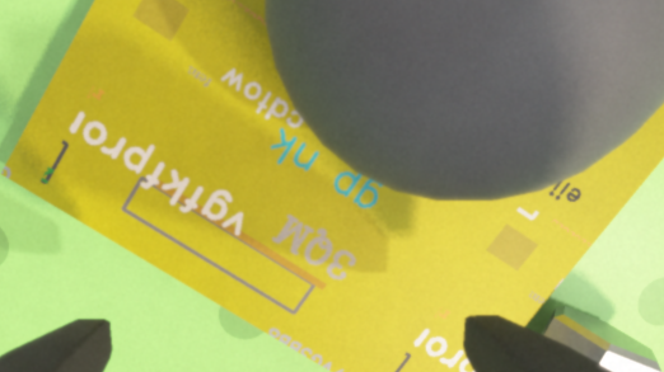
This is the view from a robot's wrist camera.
the ball separation from fingertips - 7 centimeters
the book separation from fingertips - 3 centimeters
L/R of the surface at (615, 285) w.r.t. gripper - Right
forward distance from fingertips along the gripper's pointing direction to the surface at (615, 285) - 4 centimeters
fingers-to-surface at (448, 252) vertical offset, tool frame - Up: 1 centimeter
